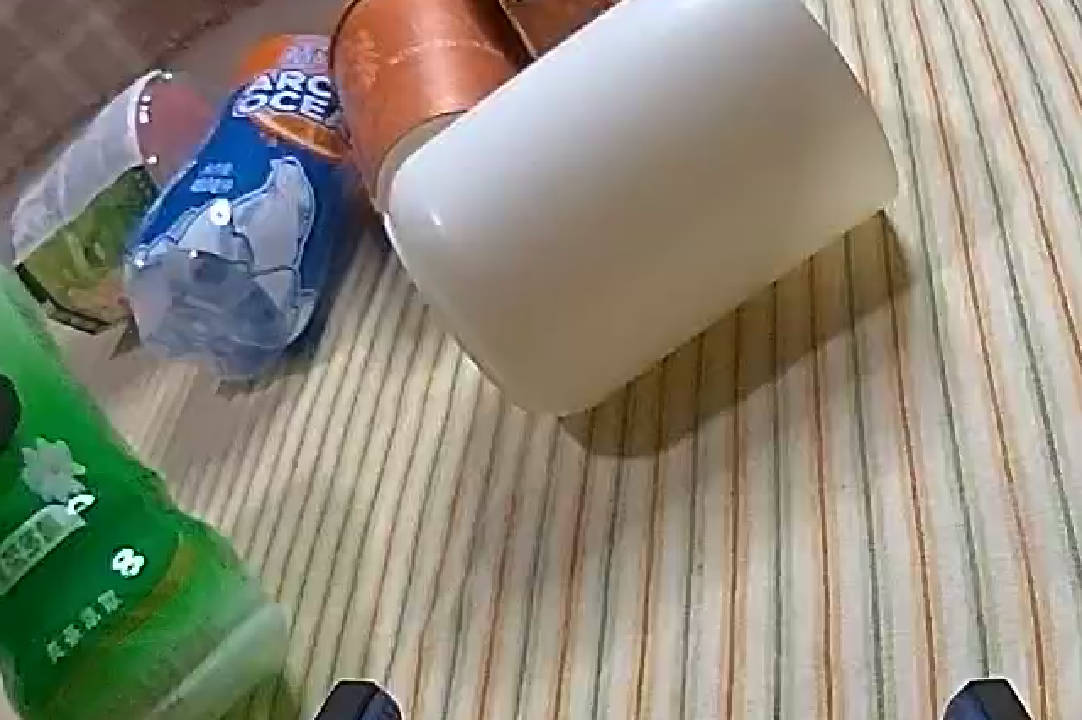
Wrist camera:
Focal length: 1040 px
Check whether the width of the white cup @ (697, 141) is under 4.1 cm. no
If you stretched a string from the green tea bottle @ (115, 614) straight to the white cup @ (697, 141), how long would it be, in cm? The green tea bottle @ (115, 614) and the white cup @ (697, 141) sit about 14.9 cm from each other.
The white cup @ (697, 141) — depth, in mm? The range from the camera to the white cup @ (697, 141) is 194 mm.
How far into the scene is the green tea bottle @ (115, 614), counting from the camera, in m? The camera sees the green tea bottle @ (115, 614) at a depth of 0.185 m.
